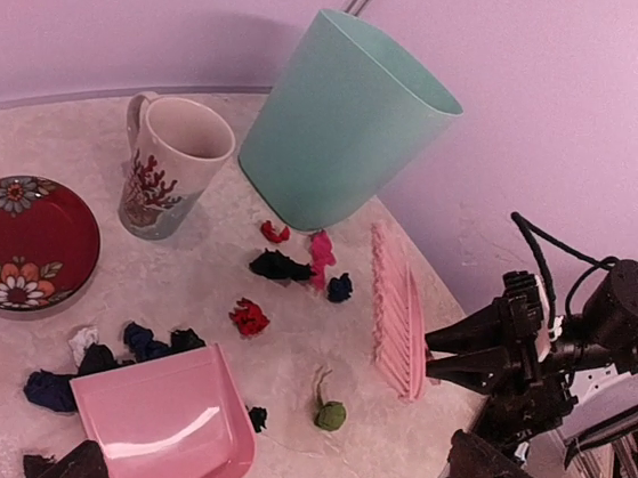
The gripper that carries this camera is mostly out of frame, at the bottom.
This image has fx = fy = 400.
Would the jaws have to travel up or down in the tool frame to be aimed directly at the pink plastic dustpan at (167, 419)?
In the tool frame, the vertical direction toward the pink plastic dustpan at (167, 419) is down.

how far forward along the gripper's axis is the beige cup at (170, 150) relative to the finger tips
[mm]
Around 281 mm forward.

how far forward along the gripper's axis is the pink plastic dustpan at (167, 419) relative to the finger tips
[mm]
Around 170 mm forward.

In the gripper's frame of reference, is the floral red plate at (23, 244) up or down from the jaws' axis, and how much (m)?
In gripper coordinates, the vertical correction needed to align with the floral red plate at (23, 244) is 0.046 m down.

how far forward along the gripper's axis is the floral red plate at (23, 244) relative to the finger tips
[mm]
Around 258 mm forward.

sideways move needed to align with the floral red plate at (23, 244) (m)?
Roughly 0.247 m left for the floral red plate at (23, 244).

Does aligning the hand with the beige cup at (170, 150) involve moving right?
no

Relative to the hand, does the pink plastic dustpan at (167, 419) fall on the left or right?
Left!

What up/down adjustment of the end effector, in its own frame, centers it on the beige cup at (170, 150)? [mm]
The up/down move of the end effector in its own frame that lines it up with the beige cup at (170, 150) is 31 mm up.

